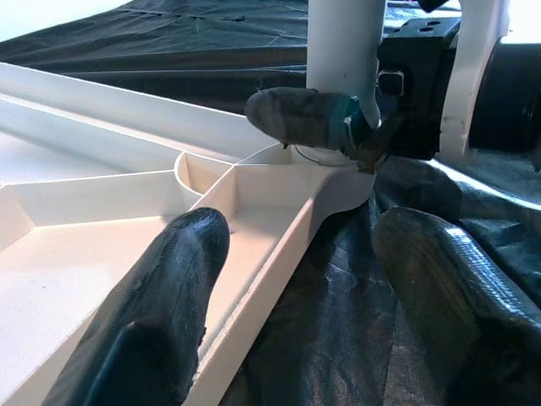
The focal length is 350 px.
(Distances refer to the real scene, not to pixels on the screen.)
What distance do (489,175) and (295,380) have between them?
0.180 m

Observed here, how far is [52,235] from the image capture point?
20.4 centimetres

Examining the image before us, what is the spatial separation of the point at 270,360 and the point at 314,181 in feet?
0.301

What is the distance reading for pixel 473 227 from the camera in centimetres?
19.1

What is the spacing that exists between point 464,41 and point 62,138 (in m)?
0.268

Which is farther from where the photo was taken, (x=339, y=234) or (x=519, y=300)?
(x=339, y=234)

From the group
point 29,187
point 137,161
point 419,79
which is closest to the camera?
point 419,79

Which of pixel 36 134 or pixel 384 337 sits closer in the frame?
pixel 384 337

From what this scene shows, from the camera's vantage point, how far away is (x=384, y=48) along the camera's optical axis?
5.79 inches

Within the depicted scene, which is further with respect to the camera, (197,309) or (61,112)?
(61,112)

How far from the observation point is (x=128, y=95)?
9.89 inches

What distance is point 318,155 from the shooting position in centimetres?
18.6

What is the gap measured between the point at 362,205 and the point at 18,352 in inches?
7.33

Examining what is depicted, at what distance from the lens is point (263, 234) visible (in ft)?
0.603

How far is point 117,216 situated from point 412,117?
16.9cm

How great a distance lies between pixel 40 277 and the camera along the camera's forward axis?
0.599 ft

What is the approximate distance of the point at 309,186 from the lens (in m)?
0.189

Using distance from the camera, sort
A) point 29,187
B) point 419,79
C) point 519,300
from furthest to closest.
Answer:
point 29,187
point 419,79
point 519,300

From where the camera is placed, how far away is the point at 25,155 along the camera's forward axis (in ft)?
0.885

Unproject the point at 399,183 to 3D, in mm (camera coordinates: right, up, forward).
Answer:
(81, 12, 222)

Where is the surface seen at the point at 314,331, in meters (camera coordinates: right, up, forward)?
(0.017, -0.056, 0.150)

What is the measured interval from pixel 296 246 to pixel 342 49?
9.4 cm

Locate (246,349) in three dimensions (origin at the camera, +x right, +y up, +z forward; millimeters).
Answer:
(-11, -58, 135)
